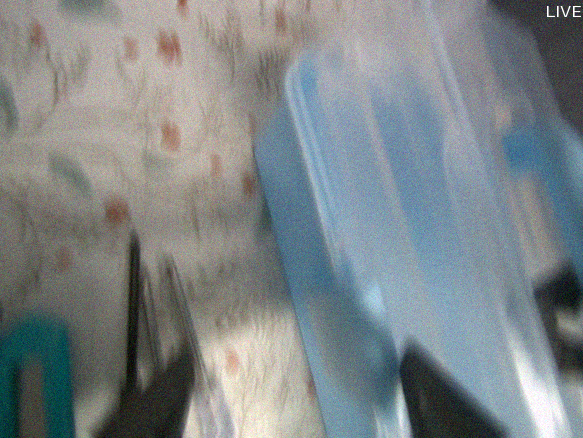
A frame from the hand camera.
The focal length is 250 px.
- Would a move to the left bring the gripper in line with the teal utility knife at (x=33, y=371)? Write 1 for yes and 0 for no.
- 1
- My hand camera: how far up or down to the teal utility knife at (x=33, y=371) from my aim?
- 1.2 cm down
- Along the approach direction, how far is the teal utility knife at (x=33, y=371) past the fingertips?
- 0.5 cm
